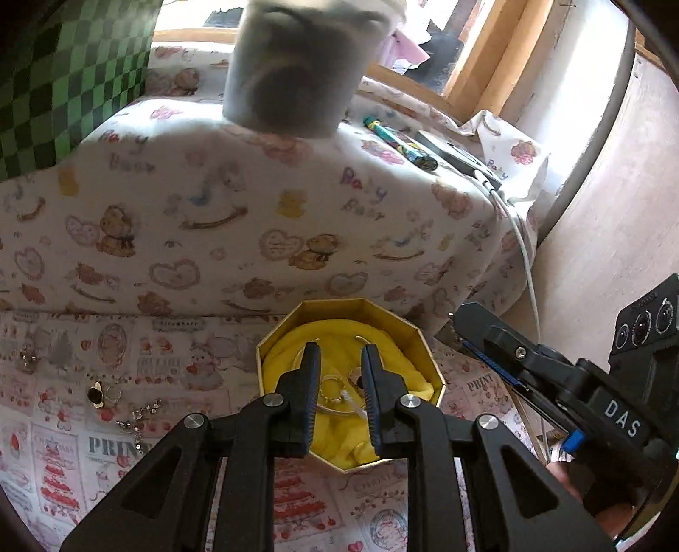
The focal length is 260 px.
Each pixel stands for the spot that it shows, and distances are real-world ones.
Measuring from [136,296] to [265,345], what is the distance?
4.15 inches

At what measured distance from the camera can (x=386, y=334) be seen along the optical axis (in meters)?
0.20

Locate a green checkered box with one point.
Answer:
[63,85]

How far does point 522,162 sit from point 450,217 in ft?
0.53

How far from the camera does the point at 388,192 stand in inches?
5.69

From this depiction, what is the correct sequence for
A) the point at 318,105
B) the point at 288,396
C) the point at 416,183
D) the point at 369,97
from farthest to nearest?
the point at 369,97 → the point at 416,183 → the point at 318,105 → the point at 288,396

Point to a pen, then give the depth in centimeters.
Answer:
(399, 144), 17.1 centimeters

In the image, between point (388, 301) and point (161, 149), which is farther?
point (388, 301)

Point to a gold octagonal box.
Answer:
(271, 339)

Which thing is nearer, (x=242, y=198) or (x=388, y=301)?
(x=242, y=198)

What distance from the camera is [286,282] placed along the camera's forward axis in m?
0.19

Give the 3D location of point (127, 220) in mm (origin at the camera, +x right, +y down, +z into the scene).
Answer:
(-116, -35, 106)

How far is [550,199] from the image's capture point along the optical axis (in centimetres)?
22.3

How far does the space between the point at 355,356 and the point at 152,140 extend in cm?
18.8

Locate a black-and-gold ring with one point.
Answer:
[96,395]

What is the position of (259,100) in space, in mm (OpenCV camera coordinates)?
(-40, -94, 106)

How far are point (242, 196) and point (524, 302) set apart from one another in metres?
0.32

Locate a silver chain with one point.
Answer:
(136,418)

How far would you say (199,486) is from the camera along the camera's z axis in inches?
1.67

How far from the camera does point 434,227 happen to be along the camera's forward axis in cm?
18.0

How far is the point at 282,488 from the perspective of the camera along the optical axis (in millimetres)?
124

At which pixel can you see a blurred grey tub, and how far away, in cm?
(293,68), 9.5 cm

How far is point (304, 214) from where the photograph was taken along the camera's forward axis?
0.472ft
